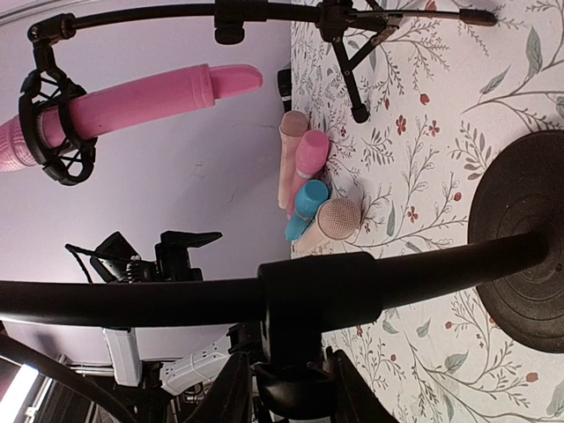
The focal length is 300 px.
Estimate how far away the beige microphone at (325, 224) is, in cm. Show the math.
Actual size ~ 3.7 cm
Edges: (319, 208), (331, 239)
Apparent size = sqrt((331 - 319)**2 + (239 - 208)**2) = 33 px
Depth = focal length * actual size / apparent size = 300 * 3.7 / 33 = 33.6 cm
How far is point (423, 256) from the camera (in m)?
0.090
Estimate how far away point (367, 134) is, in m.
0.309
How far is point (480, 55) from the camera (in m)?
0.144
